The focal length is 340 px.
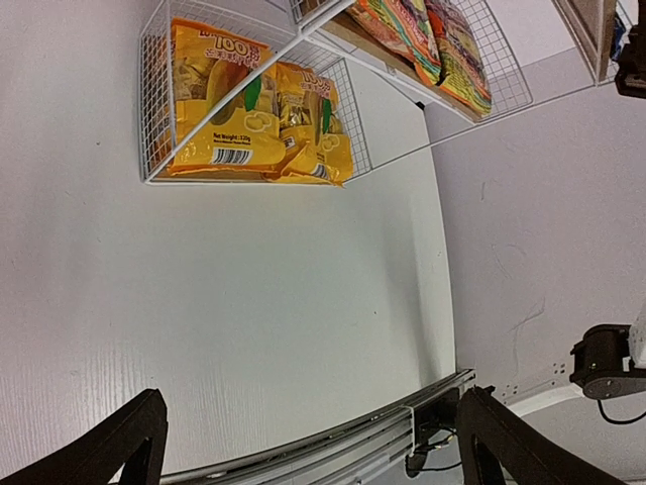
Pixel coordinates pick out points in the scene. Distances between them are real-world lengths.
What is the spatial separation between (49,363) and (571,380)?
605 millimetres

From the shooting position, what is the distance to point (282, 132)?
0.386 m

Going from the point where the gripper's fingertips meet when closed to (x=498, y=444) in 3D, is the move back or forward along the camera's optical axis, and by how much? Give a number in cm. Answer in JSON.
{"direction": "back", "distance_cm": 2.6}

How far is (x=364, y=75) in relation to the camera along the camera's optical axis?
2.315 feet

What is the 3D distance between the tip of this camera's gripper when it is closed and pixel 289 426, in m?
0.346

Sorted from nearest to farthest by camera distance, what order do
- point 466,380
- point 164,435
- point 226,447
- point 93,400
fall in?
point 164,435 → point 93,400 → point 226,447 → point 466,380

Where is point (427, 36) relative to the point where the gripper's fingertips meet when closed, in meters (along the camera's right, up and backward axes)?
(0.081, 0.195, -0.114)

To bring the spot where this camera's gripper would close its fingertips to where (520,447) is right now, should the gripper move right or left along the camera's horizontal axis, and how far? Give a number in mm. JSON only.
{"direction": "right", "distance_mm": 47}

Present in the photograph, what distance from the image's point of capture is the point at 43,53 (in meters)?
0.250

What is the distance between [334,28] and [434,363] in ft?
2.209

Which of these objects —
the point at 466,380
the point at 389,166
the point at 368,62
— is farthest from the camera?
the point at 466,380

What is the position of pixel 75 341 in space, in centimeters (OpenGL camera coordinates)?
(-21.0, -9.2, -24.4)

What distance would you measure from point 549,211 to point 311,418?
0.680 metres

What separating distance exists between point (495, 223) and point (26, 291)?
0.885m

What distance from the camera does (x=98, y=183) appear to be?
287mm

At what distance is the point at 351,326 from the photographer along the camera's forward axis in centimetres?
50.2

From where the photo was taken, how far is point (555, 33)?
0.588 m

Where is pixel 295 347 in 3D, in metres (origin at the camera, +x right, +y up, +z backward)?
(-0.023, -0.139, -0.421)

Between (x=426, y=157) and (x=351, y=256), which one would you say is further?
(x=426, y=157)

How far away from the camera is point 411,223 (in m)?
0.698

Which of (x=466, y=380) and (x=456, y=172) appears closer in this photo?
(x=466, y=380)

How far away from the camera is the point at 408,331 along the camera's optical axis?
61.3 centimetres

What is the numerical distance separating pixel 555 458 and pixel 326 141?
0.445m

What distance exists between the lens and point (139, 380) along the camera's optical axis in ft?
0.912

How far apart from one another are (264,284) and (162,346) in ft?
0.482

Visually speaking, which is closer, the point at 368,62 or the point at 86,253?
the point at 368,62

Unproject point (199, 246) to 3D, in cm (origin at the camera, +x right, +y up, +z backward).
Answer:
(-12.2, -1.0, -35.6)
